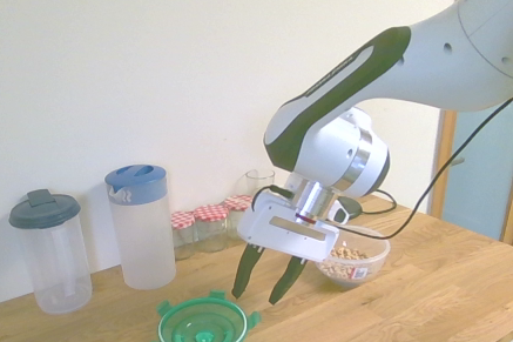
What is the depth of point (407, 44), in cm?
47.3
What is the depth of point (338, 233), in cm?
80.8
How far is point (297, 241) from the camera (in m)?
0.776
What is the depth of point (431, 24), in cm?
46.6
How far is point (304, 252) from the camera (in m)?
0.795
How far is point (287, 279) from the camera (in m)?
0.818
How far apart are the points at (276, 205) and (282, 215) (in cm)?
2.8
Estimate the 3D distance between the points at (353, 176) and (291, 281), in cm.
25.6
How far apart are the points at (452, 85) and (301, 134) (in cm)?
19.2
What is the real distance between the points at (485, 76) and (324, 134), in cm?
21.2
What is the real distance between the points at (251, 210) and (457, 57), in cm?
36.2
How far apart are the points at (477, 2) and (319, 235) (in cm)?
44.8
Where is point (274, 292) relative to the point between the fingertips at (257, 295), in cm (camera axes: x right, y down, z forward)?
3.2, -0.2, 2.6
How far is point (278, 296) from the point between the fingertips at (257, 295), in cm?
4.2
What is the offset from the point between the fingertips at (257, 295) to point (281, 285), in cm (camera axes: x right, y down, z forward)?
4.3, -1.6, 1.7
